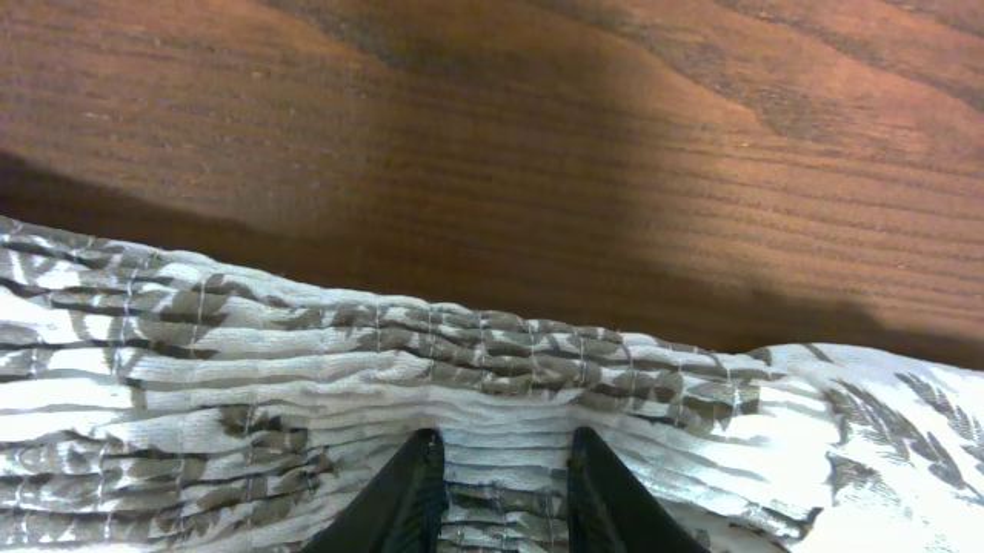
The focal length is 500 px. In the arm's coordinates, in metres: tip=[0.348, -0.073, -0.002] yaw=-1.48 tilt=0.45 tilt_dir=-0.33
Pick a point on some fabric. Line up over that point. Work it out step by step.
Fabric: pixel (220, 389)
Where the gripper would land: (491, 454)
Error right in the image ≈ -0.048 m
Error up in the image ≈ 0.014 m
Image right, in the arm's axes = (cos(yaw), sin(yaw)) = (cos(-1.48), sin(-1.48)) = (0.091, -0.996)
Image up, in the arm's axes = (-sin(yaw), cos(yaw)) = (0.996, 0.091)
Move = error right * image right + error up * image up = -0.048 * (0.091, -0.996) + 0.014 * (0.996, 0.091) = (0.010, 0.049) m
Target = tip + move = (0.348, -0.073) + (0.010, 0.049) = (0.358, -0.024) m
Length of the move = sqrt(0.010^2 + 0.049^2) = 0.050 m
Already lined up (within 0.02 m)? 0.050 >= 0.02, so no
